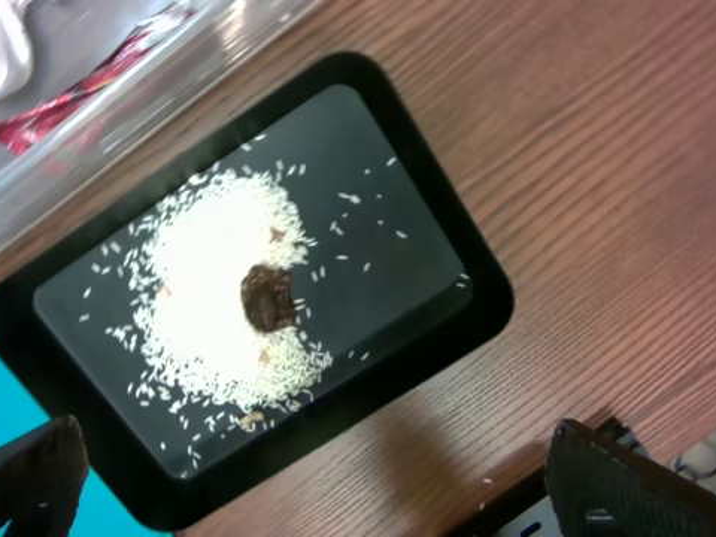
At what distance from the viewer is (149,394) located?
313 mm

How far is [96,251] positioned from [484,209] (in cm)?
25.1

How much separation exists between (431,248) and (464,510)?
0.19 m

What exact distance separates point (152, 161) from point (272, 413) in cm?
18.3

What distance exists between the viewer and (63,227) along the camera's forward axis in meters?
0.29

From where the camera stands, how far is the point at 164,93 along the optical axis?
0.27 meters

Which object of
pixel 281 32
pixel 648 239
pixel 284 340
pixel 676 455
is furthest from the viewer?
pixel 676 455

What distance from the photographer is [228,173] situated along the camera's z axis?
0.966 feet

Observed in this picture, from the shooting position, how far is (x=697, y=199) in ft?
1.13

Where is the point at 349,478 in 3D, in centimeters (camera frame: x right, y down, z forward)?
(-0.7, 15.0, 34.8)

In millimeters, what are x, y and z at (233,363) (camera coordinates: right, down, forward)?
(-83, 63, 315)

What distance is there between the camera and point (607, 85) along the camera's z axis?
321mm

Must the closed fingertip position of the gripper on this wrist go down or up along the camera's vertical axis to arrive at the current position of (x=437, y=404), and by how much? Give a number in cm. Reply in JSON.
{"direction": "down", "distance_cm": 6.1}

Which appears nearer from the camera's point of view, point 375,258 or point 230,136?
point 230,136

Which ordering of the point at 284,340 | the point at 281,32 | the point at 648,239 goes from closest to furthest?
1. the point at 281,32
2. the point at 284,340
3. the point at 648,239

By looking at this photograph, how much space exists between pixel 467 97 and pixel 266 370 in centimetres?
21.8

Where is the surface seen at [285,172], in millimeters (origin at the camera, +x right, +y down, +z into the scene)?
(-46, -60, 299)

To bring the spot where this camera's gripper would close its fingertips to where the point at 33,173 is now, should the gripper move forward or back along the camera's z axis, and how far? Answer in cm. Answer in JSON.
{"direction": "forward", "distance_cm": 11.4}

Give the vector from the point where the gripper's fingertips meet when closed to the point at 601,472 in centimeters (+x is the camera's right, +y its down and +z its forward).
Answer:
(4.8, -0.2, -1.4)

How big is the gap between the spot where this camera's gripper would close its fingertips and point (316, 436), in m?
0.22

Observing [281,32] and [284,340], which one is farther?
[284,340]

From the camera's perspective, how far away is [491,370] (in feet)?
1.14

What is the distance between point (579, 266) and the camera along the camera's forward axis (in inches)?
13.42

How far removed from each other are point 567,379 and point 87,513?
35.2cm

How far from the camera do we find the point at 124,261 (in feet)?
0.97

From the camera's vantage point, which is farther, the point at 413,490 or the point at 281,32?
the point at 413,490

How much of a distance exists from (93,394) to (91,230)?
0.11 meters
